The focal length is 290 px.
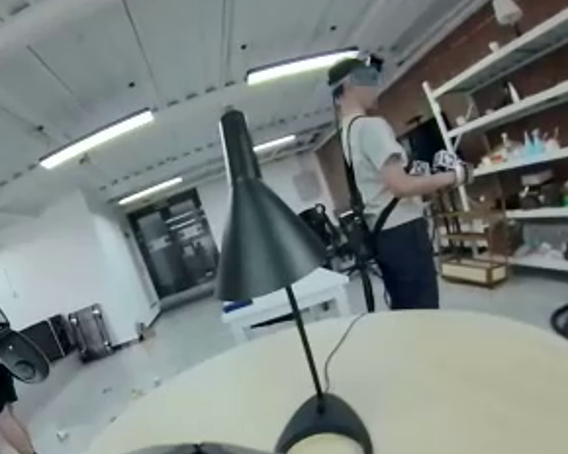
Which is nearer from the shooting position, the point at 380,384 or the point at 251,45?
the point at 380,384

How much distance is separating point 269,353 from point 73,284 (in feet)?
13.67

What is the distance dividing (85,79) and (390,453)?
308.6 centimetres

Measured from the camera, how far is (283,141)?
5.29 metres

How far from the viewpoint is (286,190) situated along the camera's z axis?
212.49 inches

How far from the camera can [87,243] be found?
3.69 m

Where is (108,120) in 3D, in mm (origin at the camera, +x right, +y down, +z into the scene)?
(-1917, -1331, 3008)

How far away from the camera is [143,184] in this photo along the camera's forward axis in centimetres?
456.0

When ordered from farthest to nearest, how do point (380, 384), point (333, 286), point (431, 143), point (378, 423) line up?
point (431, 143)
point (333, 286)
point (380, 384)
point (378, 423)

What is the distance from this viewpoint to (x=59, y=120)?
2472 millimetres

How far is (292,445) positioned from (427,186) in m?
1.15

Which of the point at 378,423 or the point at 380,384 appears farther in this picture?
the point at 380,384

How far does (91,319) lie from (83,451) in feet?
9.54

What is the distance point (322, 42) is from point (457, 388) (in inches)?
151.51

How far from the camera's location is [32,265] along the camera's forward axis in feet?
11.23

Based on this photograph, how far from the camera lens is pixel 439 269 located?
10.936 feet

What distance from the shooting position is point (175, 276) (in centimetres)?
449.5

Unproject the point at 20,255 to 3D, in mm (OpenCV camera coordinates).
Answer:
(-4003, 239, 3385)

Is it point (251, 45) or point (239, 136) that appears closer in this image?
point (239, 136)

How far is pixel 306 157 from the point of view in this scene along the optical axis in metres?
5.54

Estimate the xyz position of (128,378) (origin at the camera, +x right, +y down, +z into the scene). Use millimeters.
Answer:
(-1681, 1658, 2633)

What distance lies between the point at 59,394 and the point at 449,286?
15.332ft

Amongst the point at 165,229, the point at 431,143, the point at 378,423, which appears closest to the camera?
the point at 378,423
